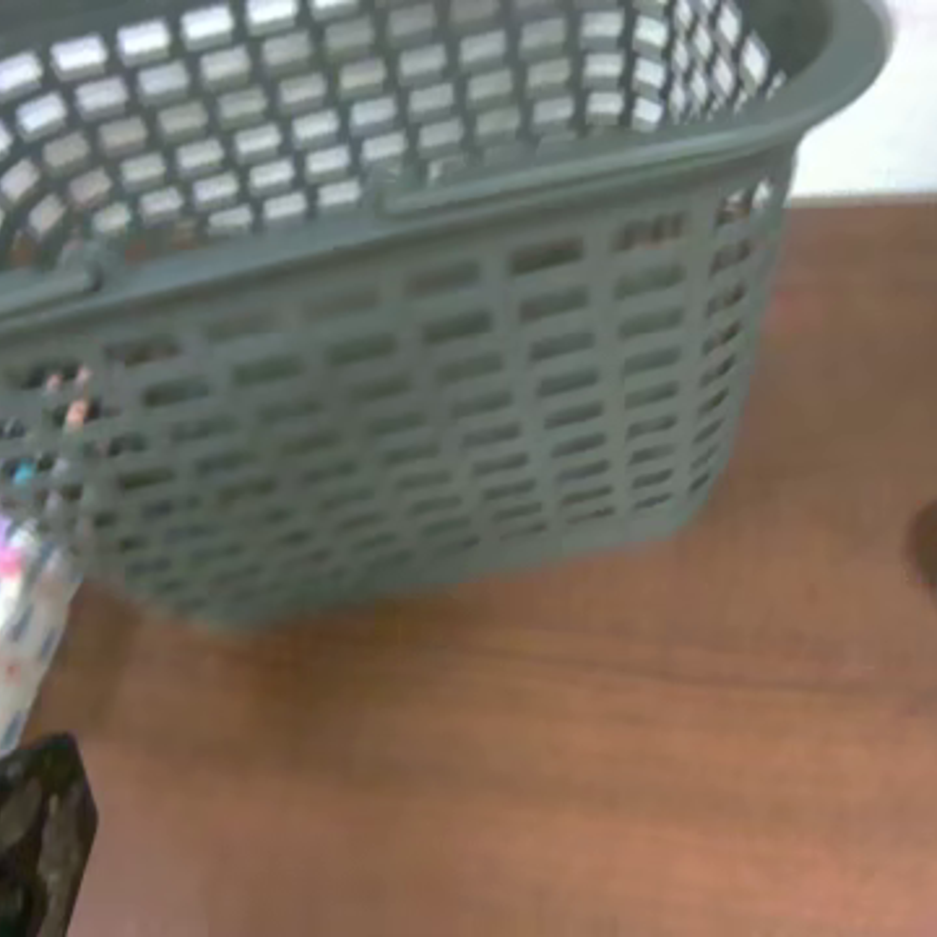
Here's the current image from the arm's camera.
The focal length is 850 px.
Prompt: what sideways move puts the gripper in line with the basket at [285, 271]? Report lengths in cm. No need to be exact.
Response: Left: 8 centimetres

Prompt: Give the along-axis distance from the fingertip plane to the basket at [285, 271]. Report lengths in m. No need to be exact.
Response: Around 0.19 metres

